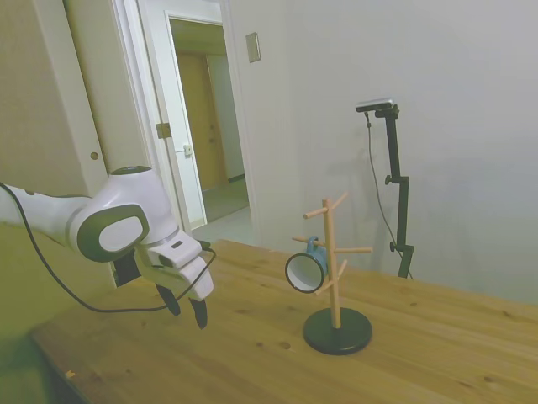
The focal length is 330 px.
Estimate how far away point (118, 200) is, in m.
0.537
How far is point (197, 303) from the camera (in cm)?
65.4
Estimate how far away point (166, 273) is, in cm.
64.6
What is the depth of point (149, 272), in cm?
69.3
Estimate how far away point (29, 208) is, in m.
0.529
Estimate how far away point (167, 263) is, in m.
0.590
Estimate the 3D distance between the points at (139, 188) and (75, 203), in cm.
11.8
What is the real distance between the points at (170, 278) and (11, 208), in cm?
28.2
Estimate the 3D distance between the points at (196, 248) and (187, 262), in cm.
3.0
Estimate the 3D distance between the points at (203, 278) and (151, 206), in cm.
16.0
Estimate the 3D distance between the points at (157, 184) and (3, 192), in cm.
22.0
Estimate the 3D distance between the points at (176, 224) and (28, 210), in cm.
23.5
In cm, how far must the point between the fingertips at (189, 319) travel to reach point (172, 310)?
4.4
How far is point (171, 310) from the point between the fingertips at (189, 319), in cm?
4.8
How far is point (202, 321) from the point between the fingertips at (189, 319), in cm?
5.3
